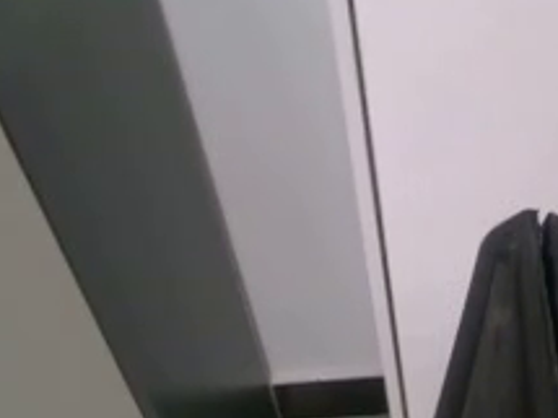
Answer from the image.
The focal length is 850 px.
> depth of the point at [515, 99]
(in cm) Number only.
44.2
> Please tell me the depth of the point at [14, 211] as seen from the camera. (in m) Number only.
0.519
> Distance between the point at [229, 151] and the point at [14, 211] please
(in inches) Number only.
13.8
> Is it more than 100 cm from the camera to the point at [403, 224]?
Nope
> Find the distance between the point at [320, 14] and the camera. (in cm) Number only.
74.3
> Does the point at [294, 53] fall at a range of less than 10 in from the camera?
Nope
